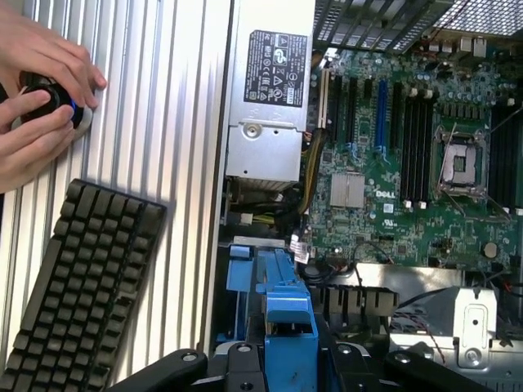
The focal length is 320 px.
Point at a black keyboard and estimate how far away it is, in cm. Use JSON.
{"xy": [86, 290], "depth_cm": 38.8}
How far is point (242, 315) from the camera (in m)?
0.30
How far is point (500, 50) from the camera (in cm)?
43.0
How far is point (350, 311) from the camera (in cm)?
34.1
